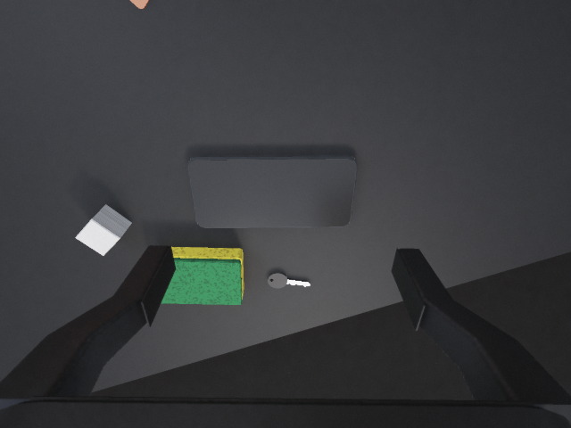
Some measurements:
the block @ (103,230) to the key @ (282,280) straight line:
18.5 cm
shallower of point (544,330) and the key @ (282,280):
the key @ (282,280)
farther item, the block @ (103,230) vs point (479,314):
point (479,314)
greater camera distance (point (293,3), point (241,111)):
point (241,111)
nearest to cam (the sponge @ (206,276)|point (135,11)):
point (135,11)
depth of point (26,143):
28.6 cm
